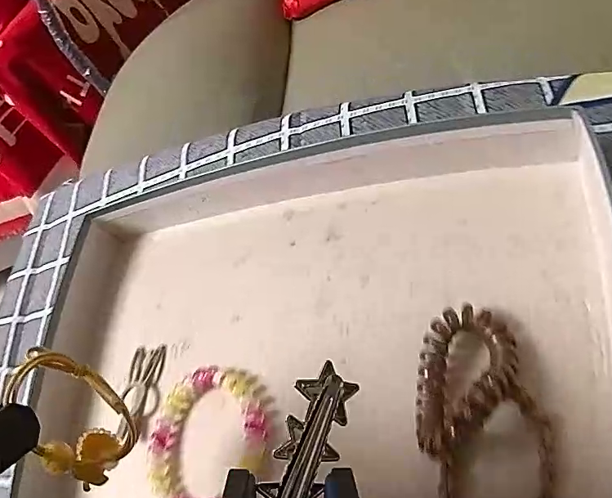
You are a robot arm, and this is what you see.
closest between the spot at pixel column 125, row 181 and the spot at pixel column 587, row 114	The spot at pixel column 587, row 114
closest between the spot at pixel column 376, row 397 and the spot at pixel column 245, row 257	The spot at pixel column 376, row 397
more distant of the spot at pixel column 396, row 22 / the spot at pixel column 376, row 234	The spot at pixel column 396, row 22
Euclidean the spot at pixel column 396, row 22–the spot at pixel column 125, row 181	12.9 inches
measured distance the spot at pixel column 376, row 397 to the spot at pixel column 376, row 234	3.1 inches
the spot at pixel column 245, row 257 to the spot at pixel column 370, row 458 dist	5.0 inches
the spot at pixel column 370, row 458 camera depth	7.1 inches
